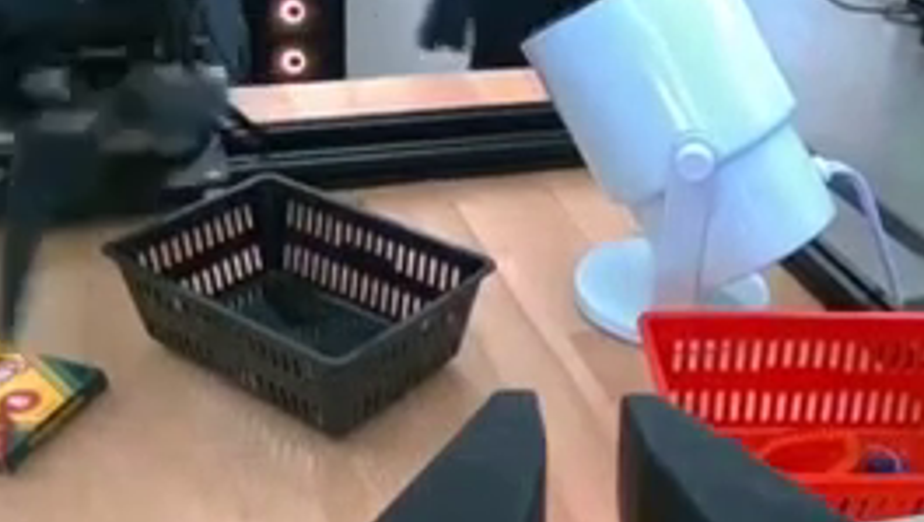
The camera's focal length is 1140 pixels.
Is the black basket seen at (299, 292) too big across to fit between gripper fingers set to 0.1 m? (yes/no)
Yes.
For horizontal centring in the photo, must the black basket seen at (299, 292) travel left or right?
Right.
